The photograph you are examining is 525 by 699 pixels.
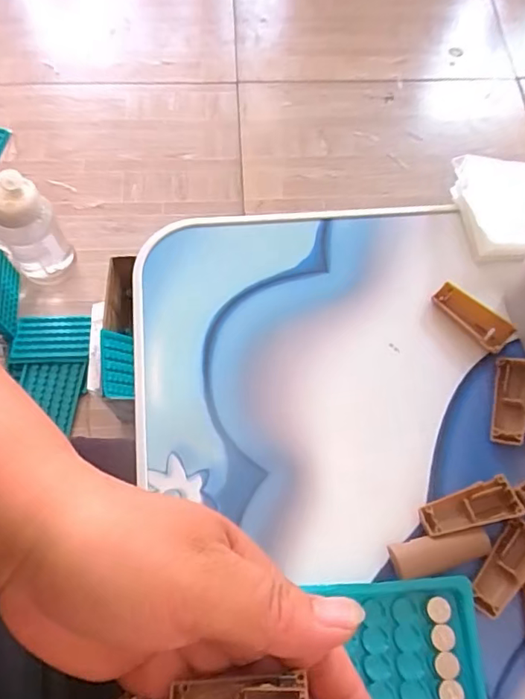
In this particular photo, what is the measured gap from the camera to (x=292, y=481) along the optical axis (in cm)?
27.4

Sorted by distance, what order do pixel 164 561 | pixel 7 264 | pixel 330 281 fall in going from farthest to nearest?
pixel 7 264 > pixel 330 281 > pixel 164 561

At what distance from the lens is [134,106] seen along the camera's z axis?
106.7cm

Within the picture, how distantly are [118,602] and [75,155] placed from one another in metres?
0.99

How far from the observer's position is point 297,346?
11.88 inches

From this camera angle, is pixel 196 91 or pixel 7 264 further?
pixel 196 91

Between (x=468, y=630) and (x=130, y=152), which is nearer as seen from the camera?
(x=468, y=630)

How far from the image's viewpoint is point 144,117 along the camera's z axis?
1.05 m

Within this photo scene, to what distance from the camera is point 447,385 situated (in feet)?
0.98

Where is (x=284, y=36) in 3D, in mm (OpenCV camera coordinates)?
(49, -704, 1187)

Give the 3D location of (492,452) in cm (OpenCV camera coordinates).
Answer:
(12.5, 5.6, 28.2)

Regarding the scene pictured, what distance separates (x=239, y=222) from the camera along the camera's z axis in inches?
13.01

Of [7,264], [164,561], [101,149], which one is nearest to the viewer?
[164,561]

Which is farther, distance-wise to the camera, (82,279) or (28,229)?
(82,279)

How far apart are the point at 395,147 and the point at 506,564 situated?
973mm

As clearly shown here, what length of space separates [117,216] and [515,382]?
0.81m

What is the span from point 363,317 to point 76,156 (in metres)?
0.86

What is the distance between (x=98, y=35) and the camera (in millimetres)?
1218

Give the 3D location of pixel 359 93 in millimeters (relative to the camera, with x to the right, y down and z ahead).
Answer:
(200, -530, 1091)

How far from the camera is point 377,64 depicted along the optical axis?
44.05 inches

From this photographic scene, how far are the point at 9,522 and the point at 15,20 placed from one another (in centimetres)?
130.3

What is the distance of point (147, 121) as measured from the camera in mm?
1042

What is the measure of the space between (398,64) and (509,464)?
113.3cm
